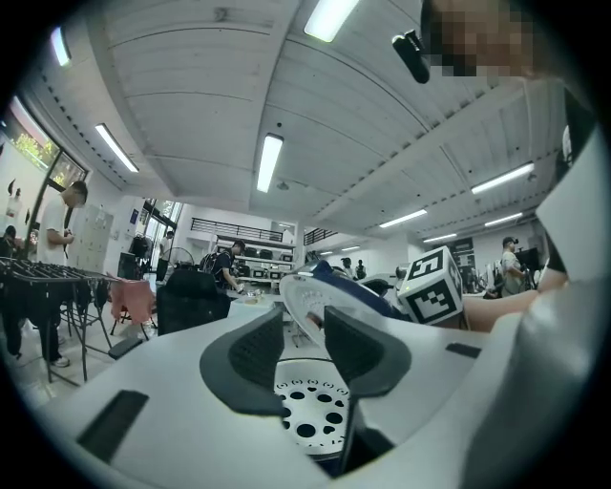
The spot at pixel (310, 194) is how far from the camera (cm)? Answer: Looks like 300.3 centimetres.
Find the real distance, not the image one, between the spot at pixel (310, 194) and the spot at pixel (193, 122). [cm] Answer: They're about 239.8 centimetres apart.
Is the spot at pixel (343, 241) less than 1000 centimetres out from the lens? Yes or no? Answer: Yes
